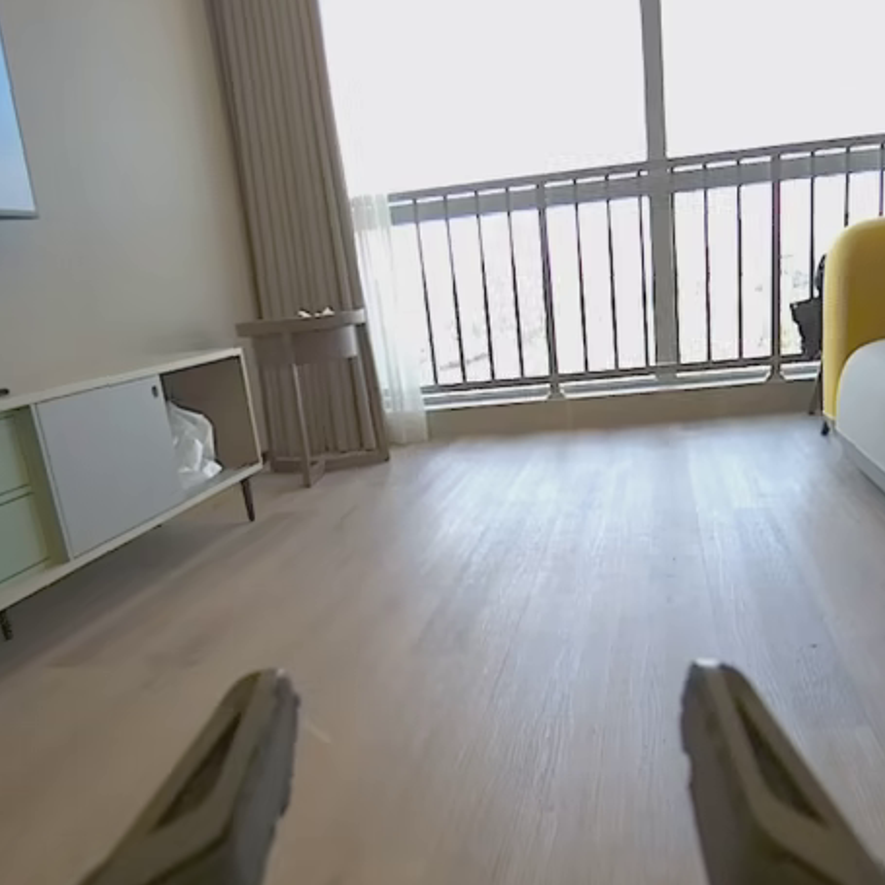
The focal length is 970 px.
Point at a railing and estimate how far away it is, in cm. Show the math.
Pixel: (565, 265)
Edges: (644, 163), (669, 376)
Size in the image = √((669 − 644)² + (376 − 163)²) = 214 px
Actual size ≈ 76.3 cm
Distance = focal length × actual size ÷ size in the image = 970 × 76.3 ÷ 214 = 345.8 cm
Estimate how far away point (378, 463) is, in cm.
331.9
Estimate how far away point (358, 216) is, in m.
3.427
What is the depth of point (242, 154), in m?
3.460
